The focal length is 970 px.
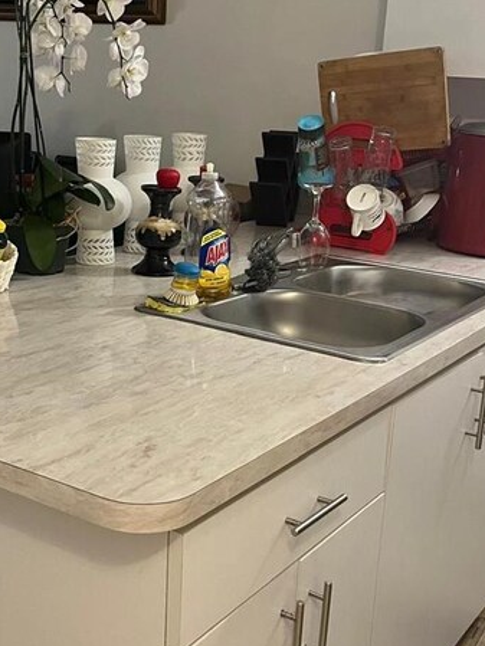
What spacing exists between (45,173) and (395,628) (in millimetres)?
1115

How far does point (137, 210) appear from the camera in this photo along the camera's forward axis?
2.26m

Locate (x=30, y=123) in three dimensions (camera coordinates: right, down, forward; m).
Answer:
(-0.75, -0.71, 3.40)

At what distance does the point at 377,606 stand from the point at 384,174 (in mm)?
1180

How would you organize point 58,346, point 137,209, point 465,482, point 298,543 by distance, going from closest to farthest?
point 298,543
point 58,346
point 465,482
point 137,209

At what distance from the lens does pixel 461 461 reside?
1875 millimetres

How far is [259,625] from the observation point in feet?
4.07

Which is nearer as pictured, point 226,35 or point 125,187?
point 125,187

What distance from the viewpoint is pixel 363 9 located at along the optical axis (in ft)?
8.95

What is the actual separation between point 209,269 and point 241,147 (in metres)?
1.25

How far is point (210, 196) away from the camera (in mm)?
2071

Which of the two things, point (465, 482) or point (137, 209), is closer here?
point (465, 482)

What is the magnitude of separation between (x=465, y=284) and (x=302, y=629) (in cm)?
106

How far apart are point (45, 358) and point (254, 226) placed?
52.1 inches

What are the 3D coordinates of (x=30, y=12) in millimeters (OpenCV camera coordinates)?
(-434, -638, 1977)

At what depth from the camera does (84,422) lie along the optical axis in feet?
4.07

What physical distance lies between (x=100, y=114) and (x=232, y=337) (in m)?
1.85

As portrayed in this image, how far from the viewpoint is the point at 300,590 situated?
1.33m

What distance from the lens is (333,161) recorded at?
7.96 feet

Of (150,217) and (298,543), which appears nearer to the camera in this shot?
(298,543)

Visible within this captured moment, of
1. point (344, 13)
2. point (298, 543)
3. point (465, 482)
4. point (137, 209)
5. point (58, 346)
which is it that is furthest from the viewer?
point (344, 13)

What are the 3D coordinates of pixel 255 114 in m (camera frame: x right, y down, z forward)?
(0.04, -0.64, 2.98)

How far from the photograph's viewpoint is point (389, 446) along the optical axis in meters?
1.55
